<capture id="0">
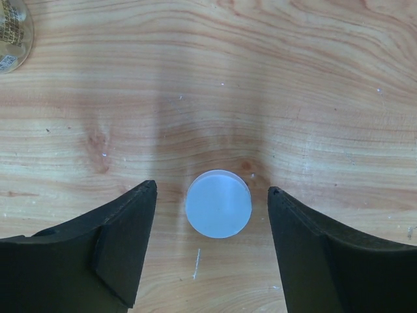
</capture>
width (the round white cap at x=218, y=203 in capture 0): 0.038 m
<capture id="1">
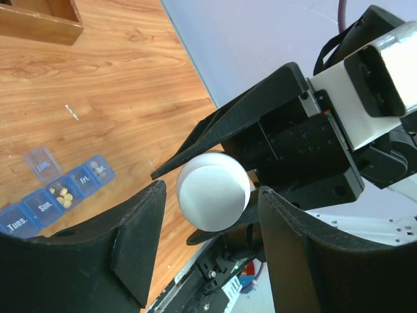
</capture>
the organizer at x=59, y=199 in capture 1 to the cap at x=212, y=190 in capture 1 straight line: 0.242 m
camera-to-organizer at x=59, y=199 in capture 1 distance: 0.303 m
